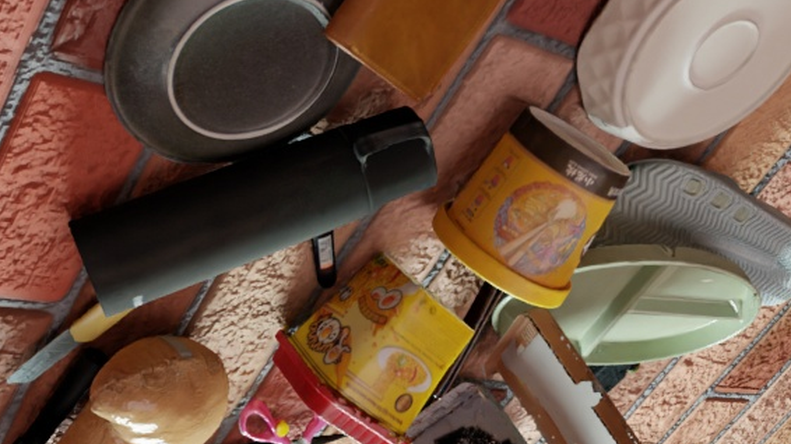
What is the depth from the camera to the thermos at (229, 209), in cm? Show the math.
Edges: (85, 270), (432, 144)
True size parallel to the image plane ≈ 24.5 cm
Size in the image = √((432 - 85)² + (270 - 144)²) = 369 px
Focal length ≈ 1280 px
Distance from the camera = focal length × true size / size in the image = 1280 × 24.5 / 369 = 85.0 cm
